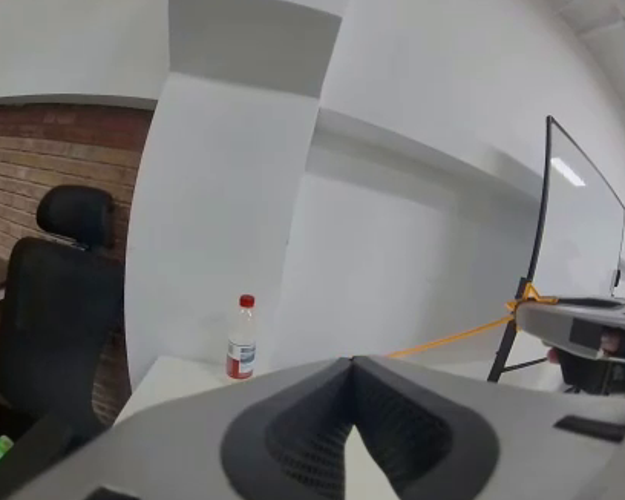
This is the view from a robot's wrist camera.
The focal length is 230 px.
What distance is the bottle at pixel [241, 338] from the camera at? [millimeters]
Approximately 455 millimeters.

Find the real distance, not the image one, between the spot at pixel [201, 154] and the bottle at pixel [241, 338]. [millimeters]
Approximately 406 millimeters.

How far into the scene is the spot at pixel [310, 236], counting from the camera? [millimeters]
Approximately 704 millimeters.

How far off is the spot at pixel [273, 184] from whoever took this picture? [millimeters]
Approximately 504 millimeters.

